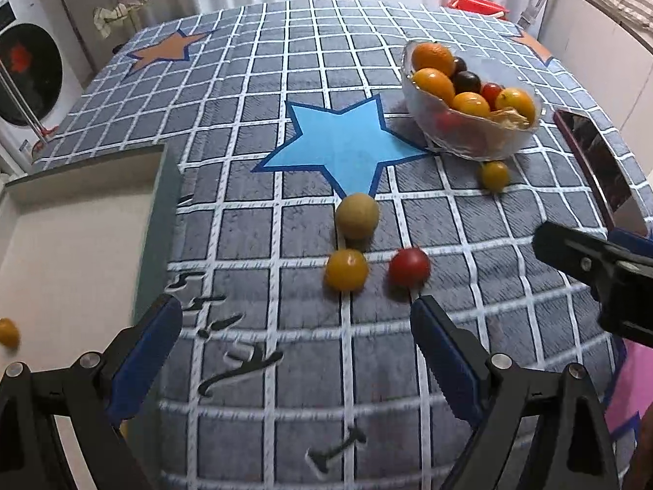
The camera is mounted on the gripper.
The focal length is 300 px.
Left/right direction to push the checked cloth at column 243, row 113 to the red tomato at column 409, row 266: right.
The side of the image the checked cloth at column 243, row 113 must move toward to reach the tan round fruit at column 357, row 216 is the right.
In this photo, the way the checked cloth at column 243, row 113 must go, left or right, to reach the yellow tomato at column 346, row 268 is right.
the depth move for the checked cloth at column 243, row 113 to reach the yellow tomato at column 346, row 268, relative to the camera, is closer
